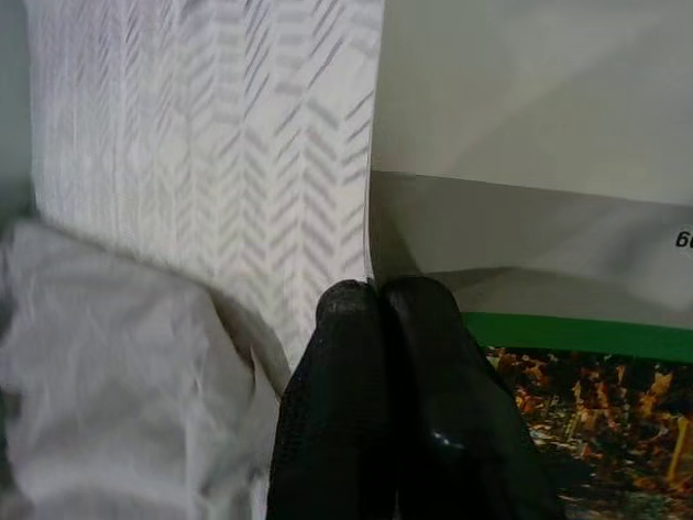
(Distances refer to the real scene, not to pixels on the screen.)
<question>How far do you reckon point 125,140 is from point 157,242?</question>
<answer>about 124 mm</answer>
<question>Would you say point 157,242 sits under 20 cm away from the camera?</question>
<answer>no</answer>
